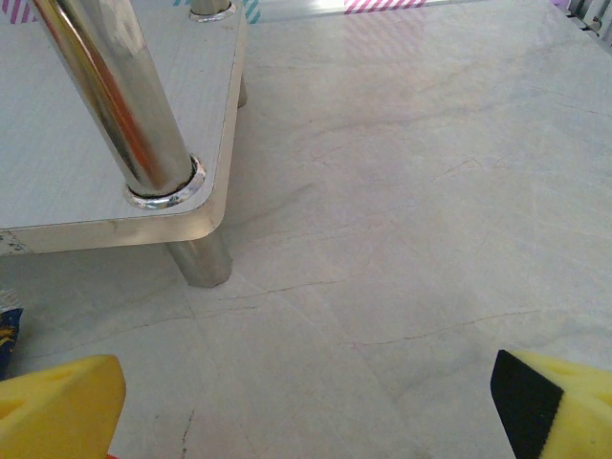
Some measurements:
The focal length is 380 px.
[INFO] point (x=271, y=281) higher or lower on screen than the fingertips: higher
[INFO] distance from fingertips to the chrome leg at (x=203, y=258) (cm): 9
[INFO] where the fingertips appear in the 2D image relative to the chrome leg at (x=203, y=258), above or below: below
